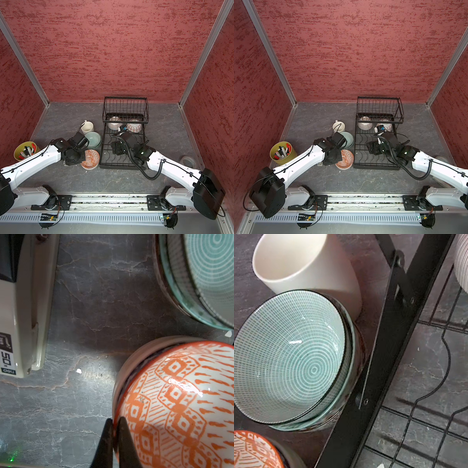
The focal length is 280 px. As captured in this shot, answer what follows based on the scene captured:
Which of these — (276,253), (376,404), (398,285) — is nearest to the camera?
(398,285)

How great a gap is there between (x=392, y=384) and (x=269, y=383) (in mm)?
117

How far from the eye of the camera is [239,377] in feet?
0.88

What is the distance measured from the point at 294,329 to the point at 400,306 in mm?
108

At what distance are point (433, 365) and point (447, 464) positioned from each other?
3.63 inches

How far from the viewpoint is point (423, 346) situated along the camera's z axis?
0.945 feet

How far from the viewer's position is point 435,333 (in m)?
0.29

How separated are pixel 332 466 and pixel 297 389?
0.291 ft

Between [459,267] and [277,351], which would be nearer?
[459,267]

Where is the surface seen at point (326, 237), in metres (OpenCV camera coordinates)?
(-0.019, -0.092, 0.268)

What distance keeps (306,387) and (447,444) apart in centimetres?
14.2

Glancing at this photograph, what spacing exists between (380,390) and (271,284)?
0.13m

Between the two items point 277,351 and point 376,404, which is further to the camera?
point 277,351

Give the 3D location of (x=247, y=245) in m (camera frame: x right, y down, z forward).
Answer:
(-0.163, -0.161, 0.530)

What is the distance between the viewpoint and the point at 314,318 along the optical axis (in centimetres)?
27.9

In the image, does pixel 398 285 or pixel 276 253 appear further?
pixel 276 253

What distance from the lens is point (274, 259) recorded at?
31.6cm

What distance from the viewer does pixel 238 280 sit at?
0.50 m

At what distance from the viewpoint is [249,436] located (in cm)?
25.3

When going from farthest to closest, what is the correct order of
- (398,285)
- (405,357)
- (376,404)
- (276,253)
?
(276,253) → (405,357) → (376,404) → (398,285)

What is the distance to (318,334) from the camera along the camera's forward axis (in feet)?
0.94

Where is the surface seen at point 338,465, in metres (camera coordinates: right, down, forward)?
(-0.009, 0.087, 0.224)

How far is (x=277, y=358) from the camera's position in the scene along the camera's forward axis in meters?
0.29
